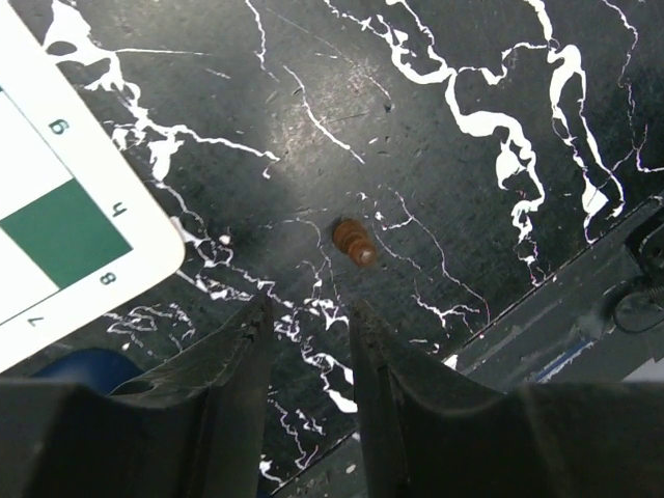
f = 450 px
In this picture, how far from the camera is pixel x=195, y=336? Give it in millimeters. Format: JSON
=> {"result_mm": 218}
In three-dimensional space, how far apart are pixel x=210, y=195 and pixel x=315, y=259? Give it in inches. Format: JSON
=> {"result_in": 2.3}
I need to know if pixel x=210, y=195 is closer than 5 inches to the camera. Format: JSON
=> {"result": false}
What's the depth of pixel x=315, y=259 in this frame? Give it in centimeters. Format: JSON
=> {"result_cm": 21.8}
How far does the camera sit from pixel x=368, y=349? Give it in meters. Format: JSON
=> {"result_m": 0.098}
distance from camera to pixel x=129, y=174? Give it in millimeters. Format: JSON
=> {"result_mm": 179}
